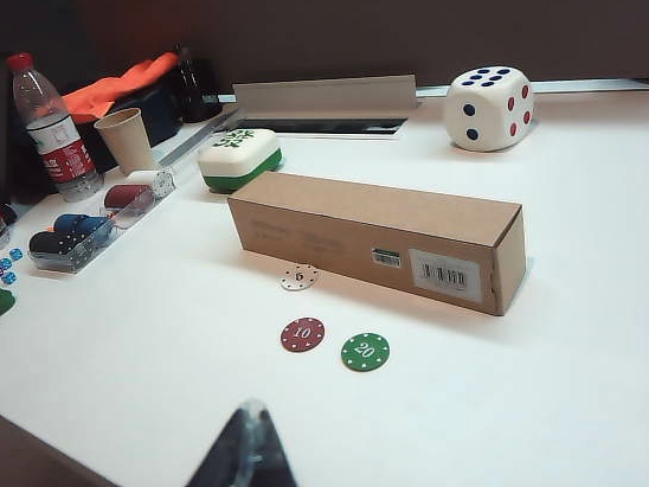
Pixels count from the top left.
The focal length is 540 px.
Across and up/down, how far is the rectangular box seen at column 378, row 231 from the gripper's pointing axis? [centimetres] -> right by 6.8, then down by 18.2
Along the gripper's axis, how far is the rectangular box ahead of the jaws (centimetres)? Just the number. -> 31.9
